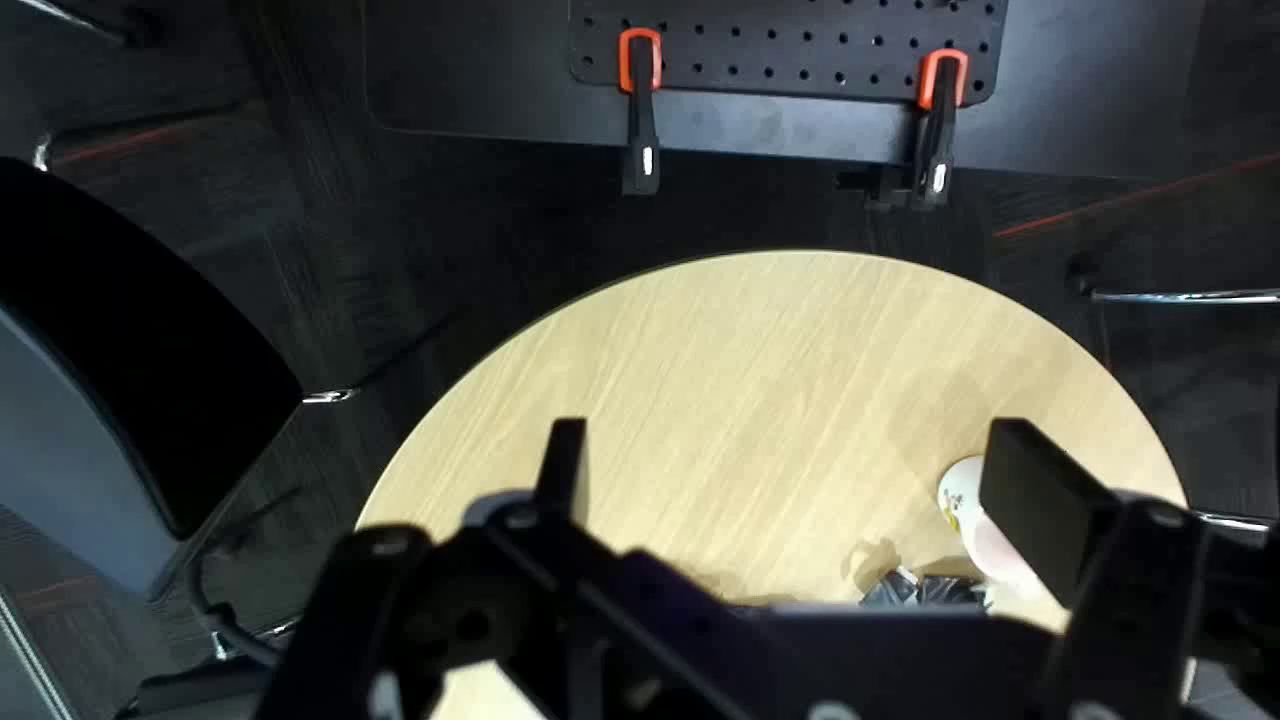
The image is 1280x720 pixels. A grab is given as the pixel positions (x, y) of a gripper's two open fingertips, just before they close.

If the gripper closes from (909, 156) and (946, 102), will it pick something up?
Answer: No

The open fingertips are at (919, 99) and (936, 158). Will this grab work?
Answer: No

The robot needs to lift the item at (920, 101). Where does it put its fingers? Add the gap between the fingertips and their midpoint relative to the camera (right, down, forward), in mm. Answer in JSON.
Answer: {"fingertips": [[897, 132], [959, 125]], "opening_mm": 45, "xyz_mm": [207, -171, 540]}

